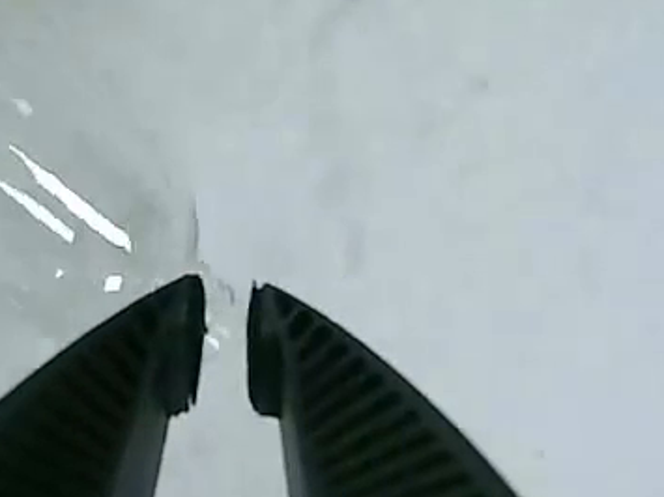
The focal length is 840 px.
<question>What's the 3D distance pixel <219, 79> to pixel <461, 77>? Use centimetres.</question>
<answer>Approximately 5.5 centimetres.</answer>
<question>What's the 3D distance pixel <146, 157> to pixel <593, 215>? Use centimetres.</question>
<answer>Approximately 11.0 centimetres.</answer>
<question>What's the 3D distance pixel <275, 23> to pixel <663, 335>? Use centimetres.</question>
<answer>Approximately 13.1 centimetres.</answer>
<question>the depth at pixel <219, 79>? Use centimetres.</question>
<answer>18.2 centimetres or so.</answer>
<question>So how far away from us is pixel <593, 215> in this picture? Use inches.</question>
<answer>Somewhere near 8.4 inches.</answer>
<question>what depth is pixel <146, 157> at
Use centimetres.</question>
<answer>Close to 18.5 centimetres.</answer>
